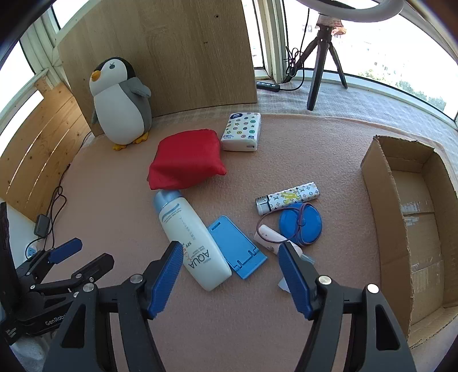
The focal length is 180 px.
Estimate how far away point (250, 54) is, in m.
0.247
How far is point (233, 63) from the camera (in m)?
0.268
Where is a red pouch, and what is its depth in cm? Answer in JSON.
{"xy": [186, 163], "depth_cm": 21.4}
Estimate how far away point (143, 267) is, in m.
0.209
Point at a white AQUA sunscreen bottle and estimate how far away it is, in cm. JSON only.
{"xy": [193, 240], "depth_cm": 18.6}
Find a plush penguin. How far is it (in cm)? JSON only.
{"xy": [119, 103], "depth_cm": 26.0}
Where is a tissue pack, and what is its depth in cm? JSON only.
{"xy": [242, 132], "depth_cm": 25.0}
